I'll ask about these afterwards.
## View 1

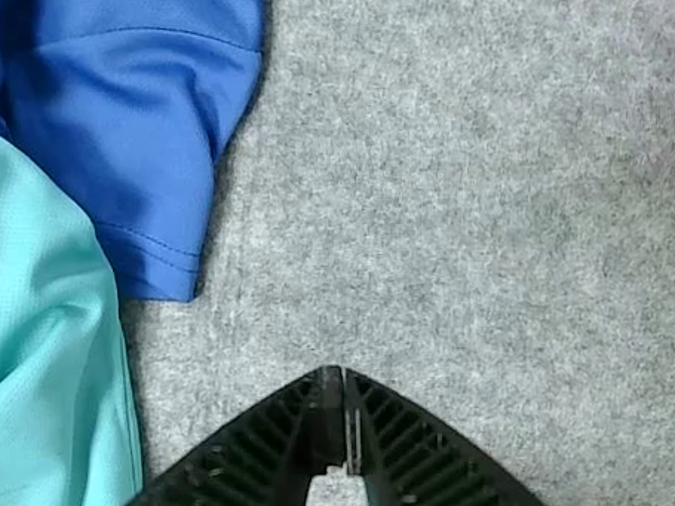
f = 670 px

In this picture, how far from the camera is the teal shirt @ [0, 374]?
About 22.7 cm.
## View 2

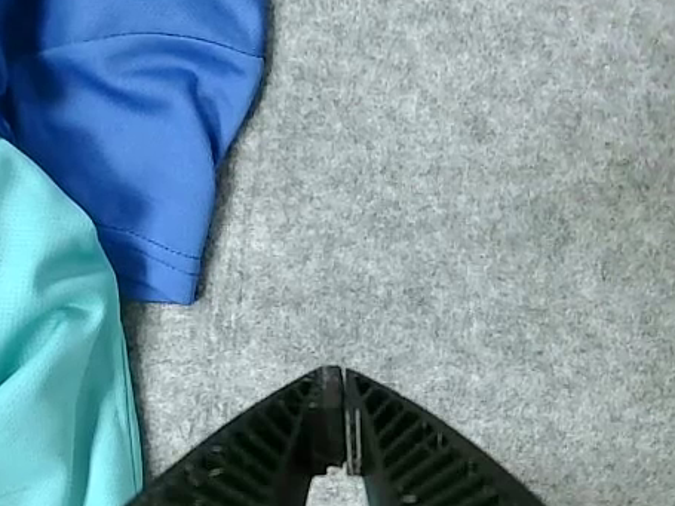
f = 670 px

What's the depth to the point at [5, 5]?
24.0 cm from the camera.
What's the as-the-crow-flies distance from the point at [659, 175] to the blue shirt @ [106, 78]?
It comes to 20.9 cm.
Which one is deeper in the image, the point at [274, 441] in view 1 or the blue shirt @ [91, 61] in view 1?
The blue shirt @ [91, 61] in view 1 is deeper.
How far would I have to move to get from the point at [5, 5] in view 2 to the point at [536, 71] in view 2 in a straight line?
I'd say 18.9 cm.
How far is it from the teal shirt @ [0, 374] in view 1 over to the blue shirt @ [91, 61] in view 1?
~11.4 cm
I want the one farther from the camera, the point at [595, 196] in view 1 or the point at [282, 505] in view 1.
Looks like the point at [595, 196] in view 1.
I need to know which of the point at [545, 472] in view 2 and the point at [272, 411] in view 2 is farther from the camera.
The point at [545, 472] in view 2 is deeper.
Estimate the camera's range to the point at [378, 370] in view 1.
The depth is 26.1 cm.
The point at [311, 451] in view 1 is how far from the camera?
The depth is 12.0 cm.
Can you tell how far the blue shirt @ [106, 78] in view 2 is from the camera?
Maybe 25.5 cm.
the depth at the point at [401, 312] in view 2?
I'd say 26.1 cm.
